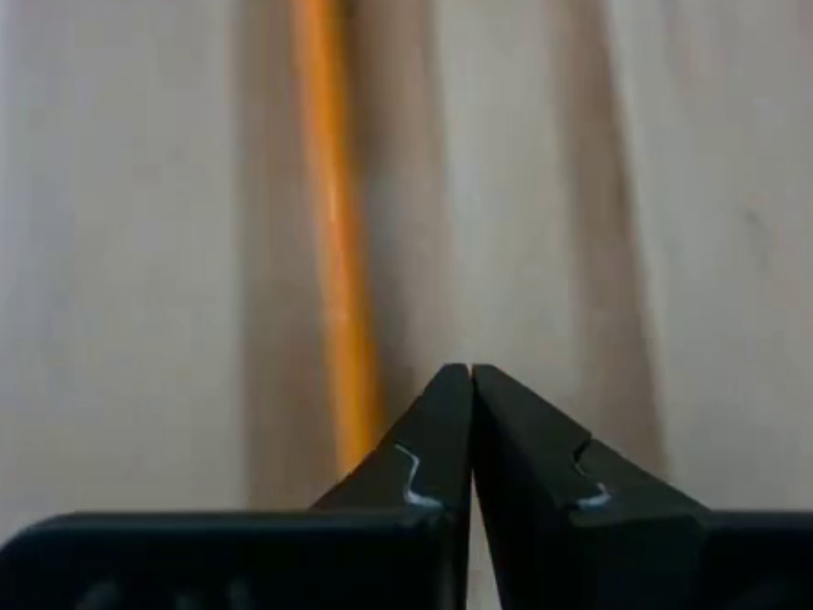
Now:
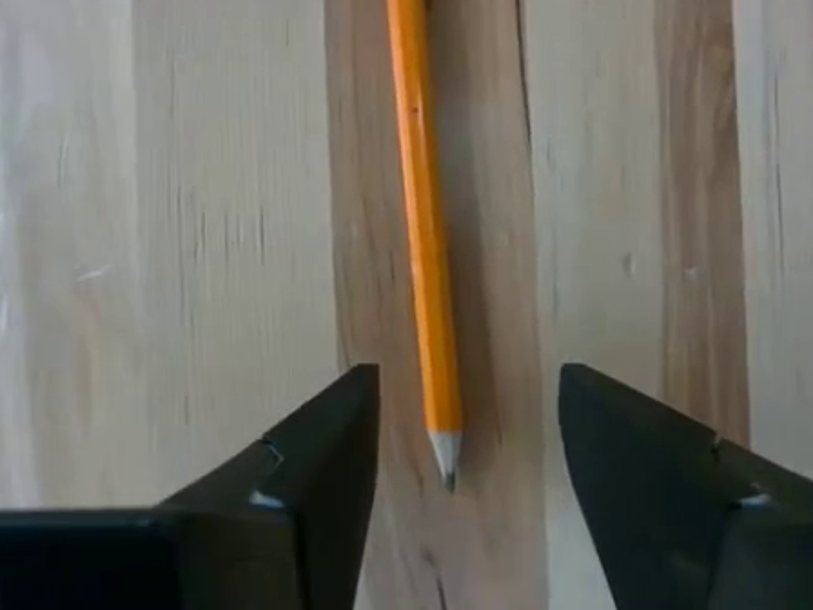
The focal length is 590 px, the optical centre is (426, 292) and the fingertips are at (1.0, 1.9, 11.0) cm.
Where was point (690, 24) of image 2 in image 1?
[581, 98]
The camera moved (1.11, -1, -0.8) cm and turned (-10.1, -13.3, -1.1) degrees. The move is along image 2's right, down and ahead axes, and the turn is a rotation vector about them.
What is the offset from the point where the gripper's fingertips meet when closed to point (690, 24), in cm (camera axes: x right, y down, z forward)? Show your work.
In image 1: (581, 98)
Lens distortion: small
With the camera's turn undone = (581, 98) rotated by (10.1, 13.3, 1.1) degrees = (767, -49)
Disparity in x = 767 - 690 = 77 px
Pixels from centre = 767 - 426 = 341 px
Depth = (focal length · move right - pixels from centre · move ahead) / disparity = (590 · 1.11 - 341 · (-0.8)) / 77 = (654.9 - (-272.8)) / 77 = 927.7 / 77 = 12.0 cm
Right of the camera = (x - centre x) · depth / focal length = (690 - 426) · 12.0 / 590 = 5.4 cm
Down from the camera = (y - centre y) · depth / focal length = (24 - 292) · 12.0 / 590 = -5.5 cm
Offset = (right, down, depth) - fingertips = (5.4, -5.5, 12.0) - (1.0, 1.9, 11.0) = (4.4, -7.4, 1.0) cm
Between the fingers? no
